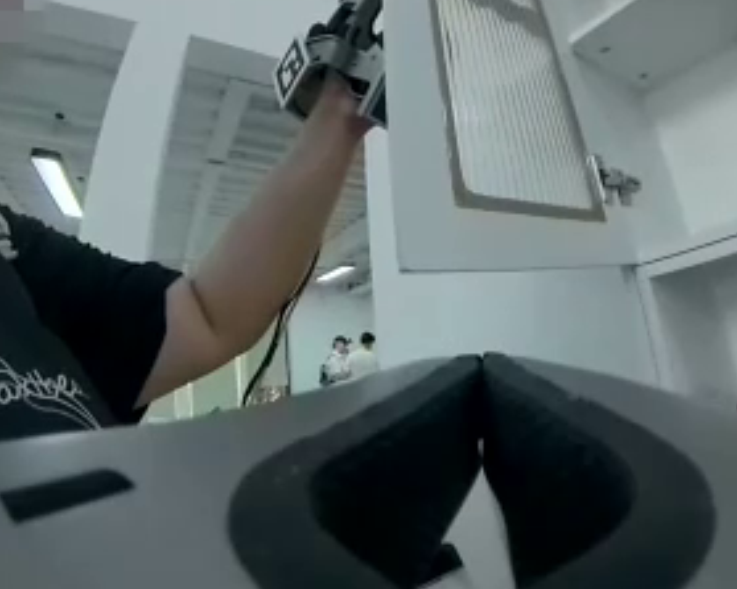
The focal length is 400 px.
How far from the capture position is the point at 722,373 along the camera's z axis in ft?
1.395

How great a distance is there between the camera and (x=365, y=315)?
22.399 feet

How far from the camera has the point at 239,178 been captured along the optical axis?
3.080 metres

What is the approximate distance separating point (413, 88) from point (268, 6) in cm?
170.3

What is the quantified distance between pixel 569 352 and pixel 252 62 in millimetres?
1613

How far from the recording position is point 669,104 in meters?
0.479

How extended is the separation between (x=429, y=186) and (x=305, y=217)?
0.158 meters

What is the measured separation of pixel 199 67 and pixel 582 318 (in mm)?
1732

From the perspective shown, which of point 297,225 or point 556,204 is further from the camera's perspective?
point 297,225

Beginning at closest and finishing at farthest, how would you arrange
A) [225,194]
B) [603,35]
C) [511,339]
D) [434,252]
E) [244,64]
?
[434,252], [603,35], [511,339], [244,64], [225,194]

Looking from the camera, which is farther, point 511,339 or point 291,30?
point 291,30

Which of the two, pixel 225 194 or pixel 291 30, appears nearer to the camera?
pixel 291 30

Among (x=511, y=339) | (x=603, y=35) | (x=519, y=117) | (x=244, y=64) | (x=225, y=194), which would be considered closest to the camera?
(x=519, y=117)

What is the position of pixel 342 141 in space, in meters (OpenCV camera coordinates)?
(-0.030, -0.143, 0.368)

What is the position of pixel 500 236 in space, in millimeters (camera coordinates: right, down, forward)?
(103, -43, 302)

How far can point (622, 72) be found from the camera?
46.2 cm

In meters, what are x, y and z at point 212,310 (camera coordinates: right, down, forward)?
(-0.162, 0.021, 0.437)

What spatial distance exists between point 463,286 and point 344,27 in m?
0.804

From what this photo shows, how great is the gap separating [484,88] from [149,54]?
1469 millimetres

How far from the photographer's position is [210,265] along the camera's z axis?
1.414ft

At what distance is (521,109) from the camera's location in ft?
1.123

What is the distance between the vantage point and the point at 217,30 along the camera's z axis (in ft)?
4.568

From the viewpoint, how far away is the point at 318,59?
0.343 metres
